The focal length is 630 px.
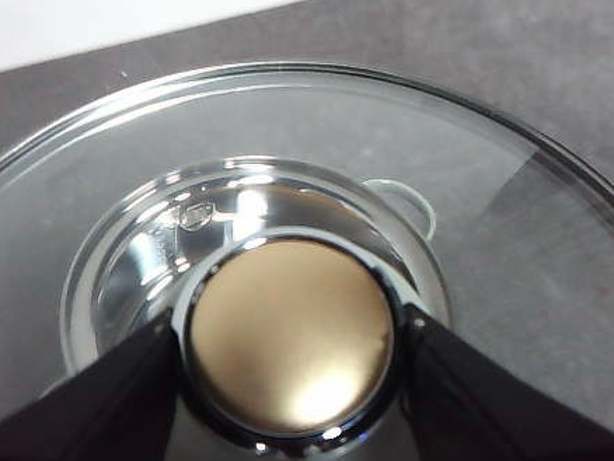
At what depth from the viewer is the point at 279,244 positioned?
12.1 centimetres

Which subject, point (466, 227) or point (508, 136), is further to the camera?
point (466, 227)

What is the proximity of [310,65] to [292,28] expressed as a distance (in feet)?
1.92

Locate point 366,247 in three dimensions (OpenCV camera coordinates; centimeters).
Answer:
(2.9, 0.8, 31.4)

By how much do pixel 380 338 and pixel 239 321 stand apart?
25 mm

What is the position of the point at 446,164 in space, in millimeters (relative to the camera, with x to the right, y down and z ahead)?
(150, -71, 687)

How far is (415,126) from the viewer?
28.34 inches

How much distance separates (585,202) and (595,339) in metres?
0.41

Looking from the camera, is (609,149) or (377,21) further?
(377,21)

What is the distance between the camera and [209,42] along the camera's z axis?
77.0 centimetres

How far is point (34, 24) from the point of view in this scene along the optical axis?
0.65 meters

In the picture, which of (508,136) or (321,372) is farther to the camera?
(508,136)

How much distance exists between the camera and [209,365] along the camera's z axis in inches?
4.32

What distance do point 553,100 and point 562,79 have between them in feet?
0.16

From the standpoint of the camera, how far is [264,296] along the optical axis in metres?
0.12

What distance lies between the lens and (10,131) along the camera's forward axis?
632 millimetres

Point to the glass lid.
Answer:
[531, 226]

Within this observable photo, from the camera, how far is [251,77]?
0.830 ft
